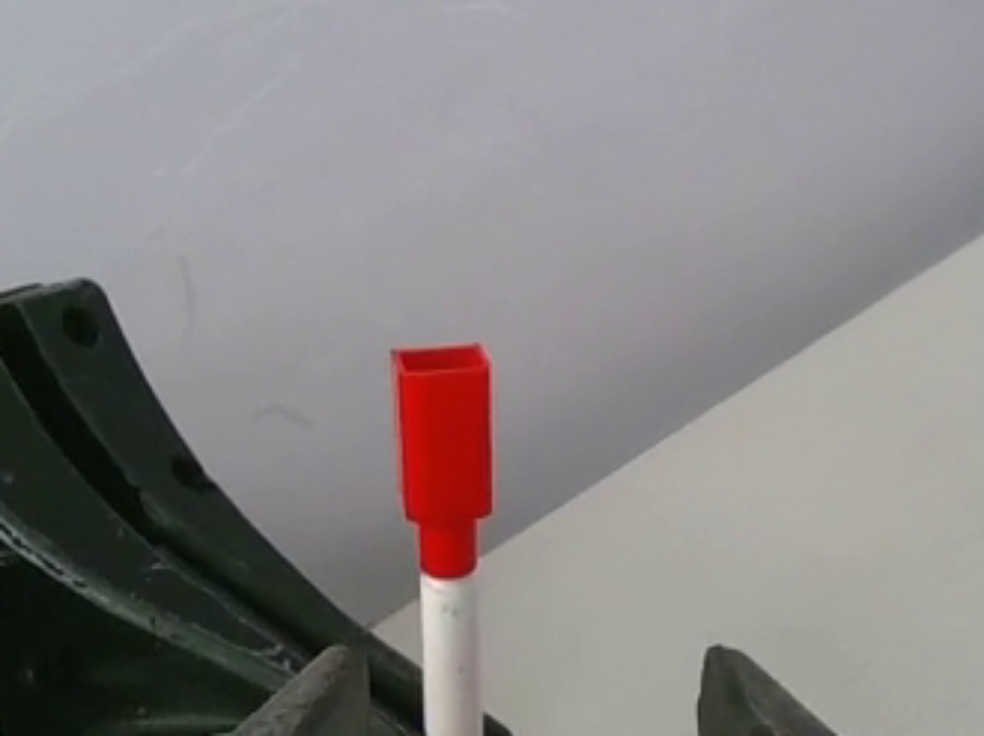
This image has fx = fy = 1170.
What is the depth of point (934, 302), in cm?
74.4
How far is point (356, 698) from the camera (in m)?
0.131
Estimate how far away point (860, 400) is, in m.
0.699
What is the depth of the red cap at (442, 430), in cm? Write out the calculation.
True span ≈ 3.4 cm
Opposite edges: (442, 347), (442, 576)
Span in the image = 576 - 347 = 229 px
Distance from the camera = focal length · true span / span in the image = 1170 · 3.4 / 229 = 17.4 cm
